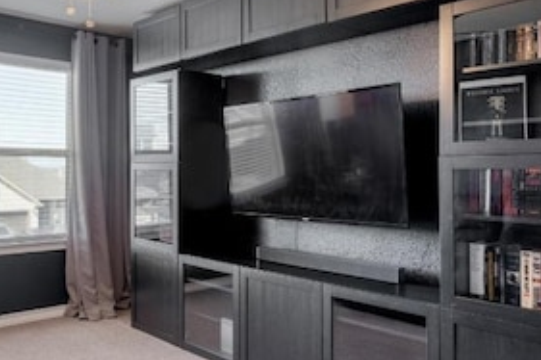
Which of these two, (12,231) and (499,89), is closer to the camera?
(499,89)

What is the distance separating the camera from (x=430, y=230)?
3.19 metres

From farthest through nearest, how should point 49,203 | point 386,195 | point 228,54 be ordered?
point 49,203, point 228,54, point 386,195

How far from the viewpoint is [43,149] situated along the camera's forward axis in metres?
4.51

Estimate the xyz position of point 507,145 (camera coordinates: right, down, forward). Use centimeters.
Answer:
(96, -15, 252)

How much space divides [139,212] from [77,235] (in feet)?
2.20

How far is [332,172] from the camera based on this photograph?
3302 mm

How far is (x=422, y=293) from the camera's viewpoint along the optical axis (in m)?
2.94

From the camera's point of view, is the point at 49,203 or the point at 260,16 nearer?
the point at 260,16

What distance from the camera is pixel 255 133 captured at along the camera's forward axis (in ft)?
12.1

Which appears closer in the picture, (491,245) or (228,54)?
(491,245)

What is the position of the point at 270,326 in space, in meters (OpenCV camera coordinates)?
(-0.02, 0.86, 3.33)

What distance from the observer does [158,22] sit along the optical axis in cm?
415

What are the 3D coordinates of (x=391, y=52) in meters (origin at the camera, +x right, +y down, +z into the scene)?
(0.67, -0.74, 3.35)

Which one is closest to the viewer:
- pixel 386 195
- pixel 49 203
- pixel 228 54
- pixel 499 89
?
pixel 499 89

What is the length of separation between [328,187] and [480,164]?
94 centimetres

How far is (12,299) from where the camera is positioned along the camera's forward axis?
430cm

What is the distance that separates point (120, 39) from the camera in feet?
16.2

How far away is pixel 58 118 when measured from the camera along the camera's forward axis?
4622 mm

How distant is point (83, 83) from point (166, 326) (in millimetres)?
2159

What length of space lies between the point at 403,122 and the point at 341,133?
0.38 metres

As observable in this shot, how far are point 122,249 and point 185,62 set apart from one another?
184cm

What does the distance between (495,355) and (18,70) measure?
3882 millimetres
